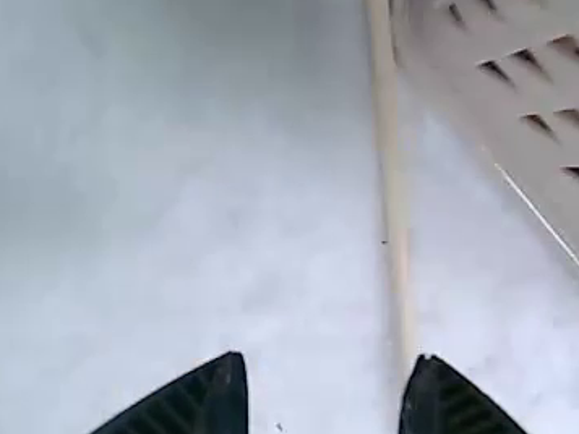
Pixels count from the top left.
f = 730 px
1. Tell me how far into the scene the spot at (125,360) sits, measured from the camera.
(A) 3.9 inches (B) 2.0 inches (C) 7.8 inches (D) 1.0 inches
C
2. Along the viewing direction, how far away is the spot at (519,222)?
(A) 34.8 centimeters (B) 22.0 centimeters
B
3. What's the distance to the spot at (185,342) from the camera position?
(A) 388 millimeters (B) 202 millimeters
B
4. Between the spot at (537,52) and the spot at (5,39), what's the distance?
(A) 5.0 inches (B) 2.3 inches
A
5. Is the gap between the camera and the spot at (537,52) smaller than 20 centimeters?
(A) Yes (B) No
A
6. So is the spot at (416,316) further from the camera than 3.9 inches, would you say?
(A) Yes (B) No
A
